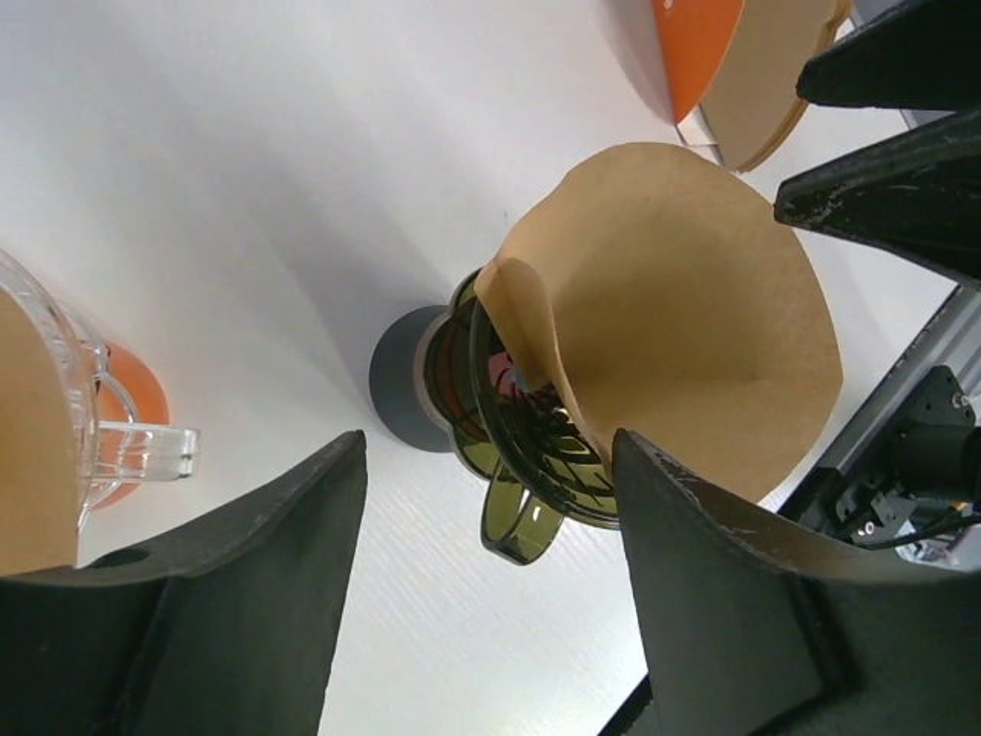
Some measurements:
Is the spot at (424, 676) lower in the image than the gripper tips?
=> yes
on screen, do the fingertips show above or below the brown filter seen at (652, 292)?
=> below
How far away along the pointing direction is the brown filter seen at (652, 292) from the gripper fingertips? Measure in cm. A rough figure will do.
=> 7
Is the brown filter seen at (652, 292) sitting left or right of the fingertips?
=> right
